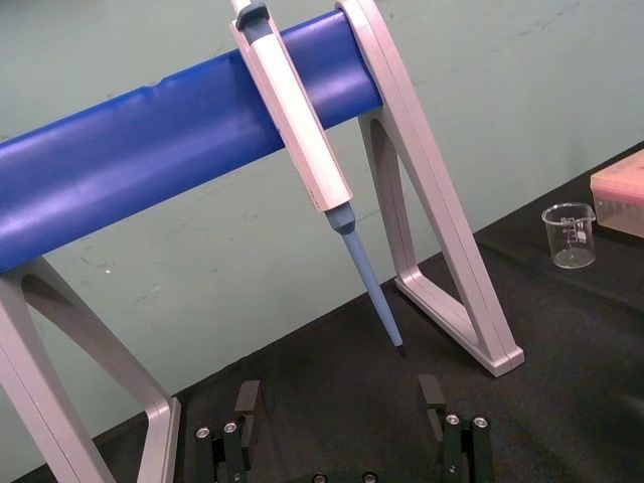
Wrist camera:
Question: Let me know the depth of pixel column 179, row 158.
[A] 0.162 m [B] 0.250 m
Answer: B

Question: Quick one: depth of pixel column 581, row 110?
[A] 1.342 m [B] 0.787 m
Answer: B

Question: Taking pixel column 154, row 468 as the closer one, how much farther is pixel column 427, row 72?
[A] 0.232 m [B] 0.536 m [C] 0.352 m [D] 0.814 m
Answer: C

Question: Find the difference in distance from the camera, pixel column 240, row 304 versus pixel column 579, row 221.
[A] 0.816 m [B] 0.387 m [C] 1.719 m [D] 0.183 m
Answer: B

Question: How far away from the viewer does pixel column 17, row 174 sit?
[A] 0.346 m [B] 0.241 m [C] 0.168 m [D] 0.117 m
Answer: B

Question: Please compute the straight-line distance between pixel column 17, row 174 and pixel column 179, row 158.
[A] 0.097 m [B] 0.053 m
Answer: A

